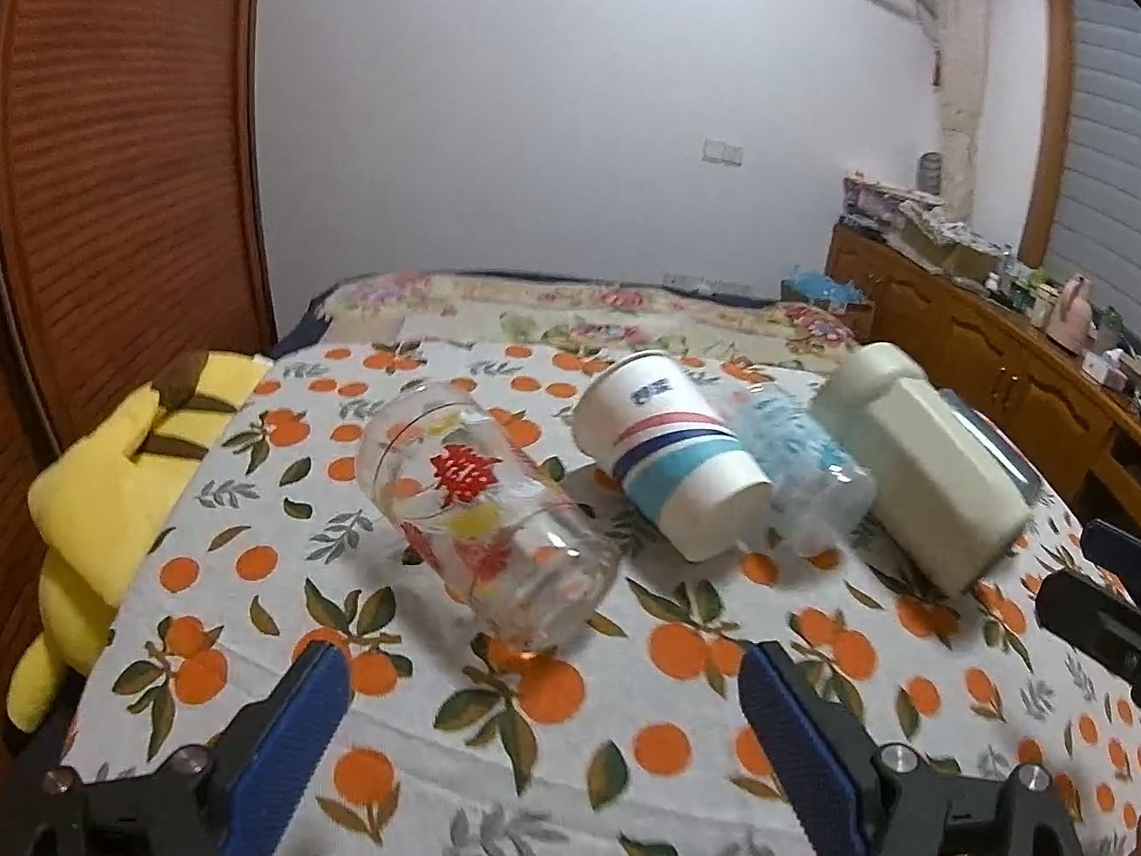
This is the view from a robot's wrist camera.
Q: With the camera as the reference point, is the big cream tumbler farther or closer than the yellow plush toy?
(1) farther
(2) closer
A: 2
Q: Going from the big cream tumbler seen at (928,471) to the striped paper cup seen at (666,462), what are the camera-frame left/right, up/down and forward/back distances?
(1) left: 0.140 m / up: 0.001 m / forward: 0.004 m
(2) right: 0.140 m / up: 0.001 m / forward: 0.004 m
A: 1
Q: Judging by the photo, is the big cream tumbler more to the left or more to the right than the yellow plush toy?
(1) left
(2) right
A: 2
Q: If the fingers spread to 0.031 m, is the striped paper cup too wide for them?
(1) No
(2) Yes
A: 2
